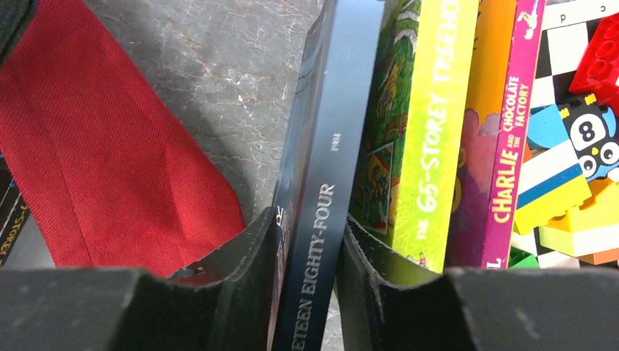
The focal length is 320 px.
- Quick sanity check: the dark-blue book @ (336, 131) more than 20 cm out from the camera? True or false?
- False.
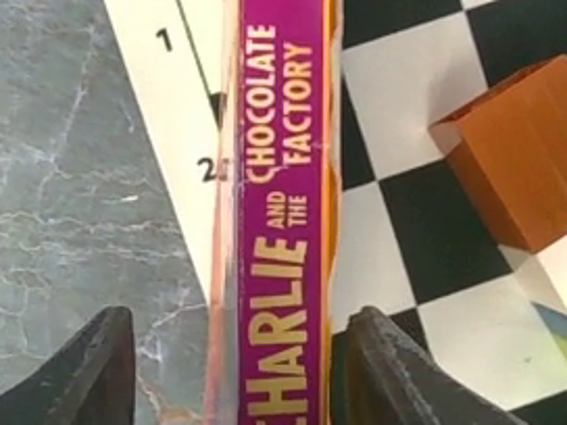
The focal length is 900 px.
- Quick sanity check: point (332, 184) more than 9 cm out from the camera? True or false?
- True.
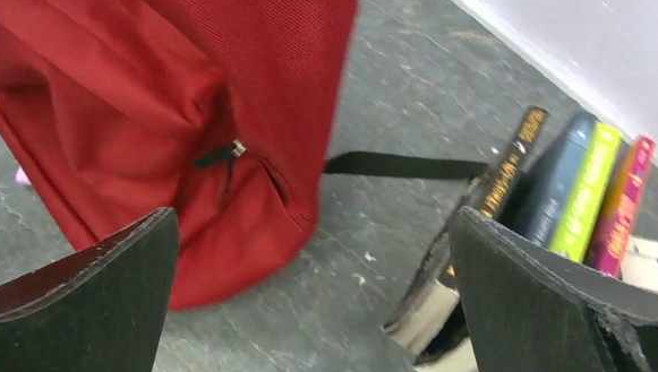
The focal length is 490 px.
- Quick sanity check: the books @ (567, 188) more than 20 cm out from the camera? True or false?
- True.
